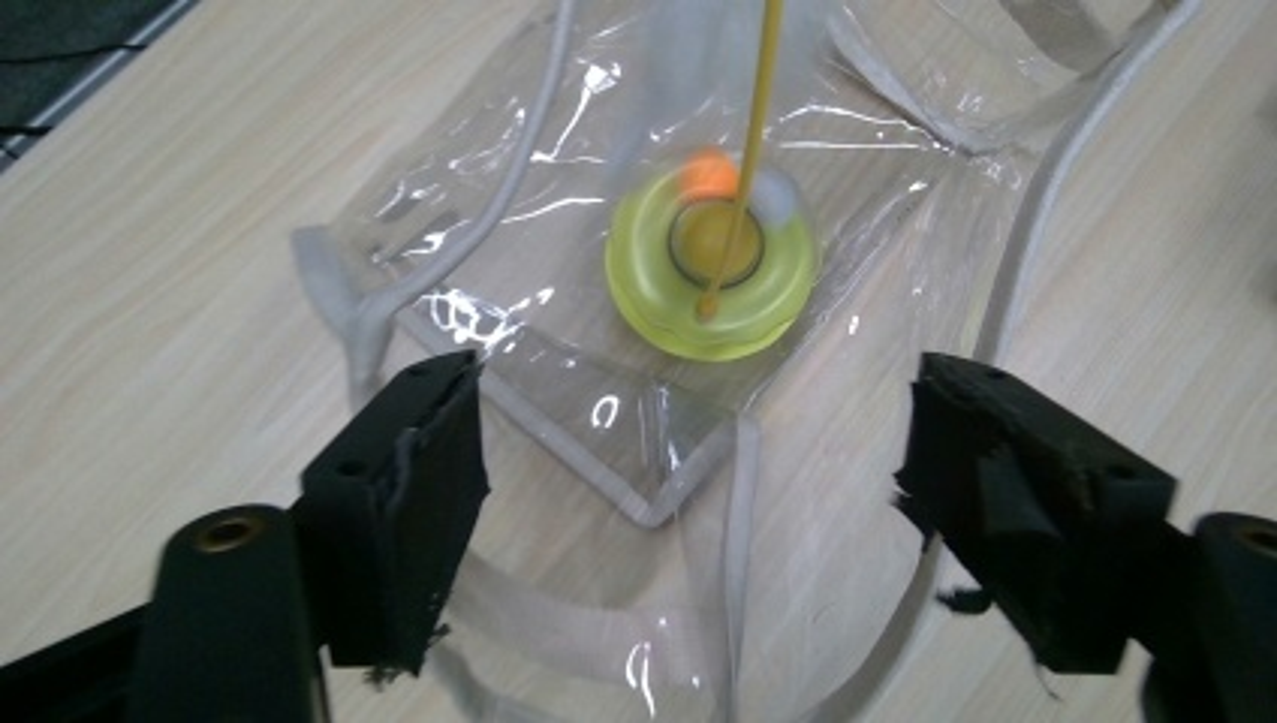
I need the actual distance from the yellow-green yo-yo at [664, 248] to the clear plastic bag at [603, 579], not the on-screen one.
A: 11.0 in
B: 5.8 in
B
